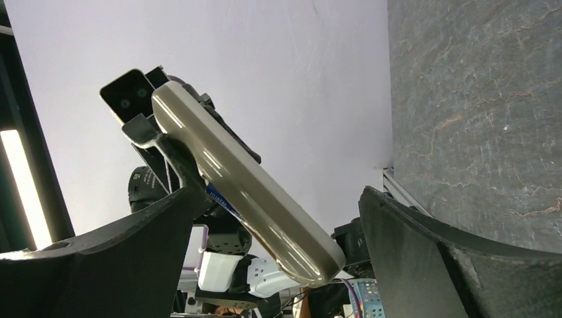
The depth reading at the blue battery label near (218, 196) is 142 mm.
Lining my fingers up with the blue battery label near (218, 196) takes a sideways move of 29 mm to the left.
